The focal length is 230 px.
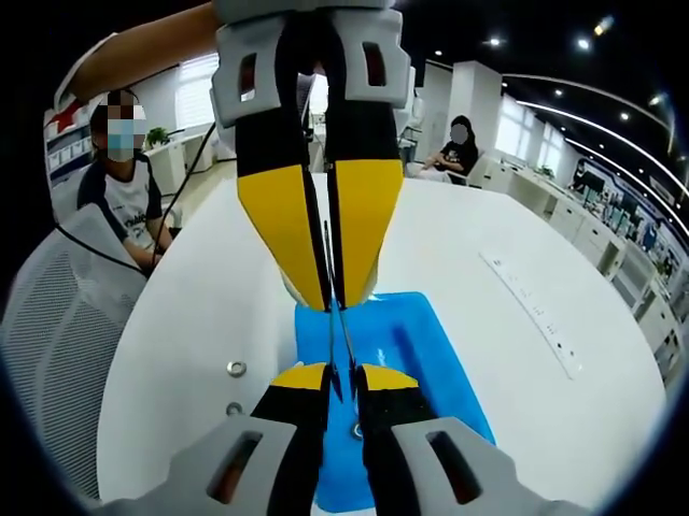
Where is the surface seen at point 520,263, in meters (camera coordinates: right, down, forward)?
(0.358, 0.001, 0.373)

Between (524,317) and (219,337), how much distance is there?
0.41 meters

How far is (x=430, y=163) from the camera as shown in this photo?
2110 millimetres

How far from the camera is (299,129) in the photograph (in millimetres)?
63

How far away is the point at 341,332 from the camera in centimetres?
21.7

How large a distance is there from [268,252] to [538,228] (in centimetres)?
82.2

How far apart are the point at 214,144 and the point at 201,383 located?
4823 millimetres

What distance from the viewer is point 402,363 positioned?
0.664 ft

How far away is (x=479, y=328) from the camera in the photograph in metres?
0.24

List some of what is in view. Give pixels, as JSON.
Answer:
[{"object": "thin tweezers", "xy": [349, 343]}]

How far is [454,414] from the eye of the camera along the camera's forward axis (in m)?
0.14

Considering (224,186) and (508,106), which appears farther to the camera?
(508,106)

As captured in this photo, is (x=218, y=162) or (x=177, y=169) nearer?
(x=177, y=169)

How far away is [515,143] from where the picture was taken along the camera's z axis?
349.1cm

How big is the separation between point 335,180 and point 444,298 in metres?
0.27

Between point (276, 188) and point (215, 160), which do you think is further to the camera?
point (215, 160)

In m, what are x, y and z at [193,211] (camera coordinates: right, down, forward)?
(-1.722, -0.587, 2.089)

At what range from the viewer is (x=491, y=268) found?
35.1 centimetres
